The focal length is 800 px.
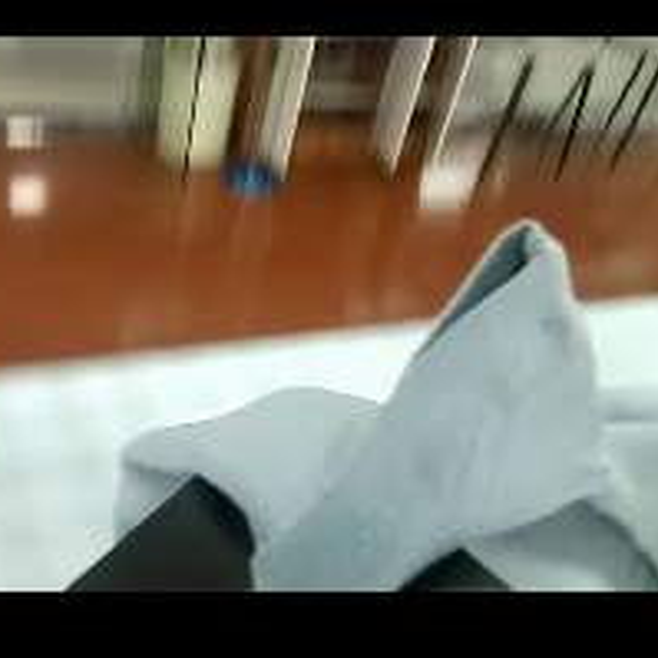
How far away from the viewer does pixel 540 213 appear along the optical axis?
1524mm

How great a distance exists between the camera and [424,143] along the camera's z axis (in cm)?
163.4

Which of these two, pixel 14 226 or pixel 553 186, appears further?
pixel 553 186

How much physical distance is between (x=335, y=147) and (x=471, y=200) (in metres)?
0.28

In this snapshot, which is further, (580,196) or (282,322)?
(580,196)

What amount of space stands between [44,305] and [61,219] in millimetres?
203

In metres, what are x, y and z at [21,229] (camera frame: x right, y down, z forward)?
(-0.433, -0.140, 1.104)

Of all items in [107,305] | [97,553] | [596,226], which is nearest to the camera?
[97,553]

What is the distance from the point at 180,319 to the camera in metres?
1.03

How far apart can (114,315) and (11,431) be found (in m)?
0.23

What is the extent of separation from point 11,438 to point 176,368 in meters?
0.21

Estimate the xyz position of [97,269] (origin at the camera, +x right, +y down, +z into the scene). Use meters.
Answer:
(-0.316, -0.081, 1.073)

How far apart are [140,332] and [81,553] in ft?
1.11

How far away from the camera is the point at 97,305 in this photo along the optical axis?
1.02 meters

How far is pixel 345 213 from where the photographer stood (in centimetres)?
135.3

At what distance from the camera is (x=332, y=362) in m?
1.03

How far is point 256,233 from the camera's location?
1.24 m

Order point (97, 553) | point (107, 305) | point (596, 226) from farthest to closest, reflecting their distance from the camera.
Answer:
point (596, 226) → point (107, 305) → point (97, 553)

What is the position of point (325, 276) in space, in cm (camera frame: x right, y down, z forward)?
(-0.5, -7.9, 119.1)

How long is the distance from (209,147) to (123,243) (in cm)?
31.5

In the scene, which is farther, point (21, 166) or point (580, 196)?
point (580, 196)

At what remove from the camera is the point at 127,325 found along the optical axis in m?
1.00

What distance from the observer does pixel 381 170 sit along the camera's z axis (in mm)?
1517
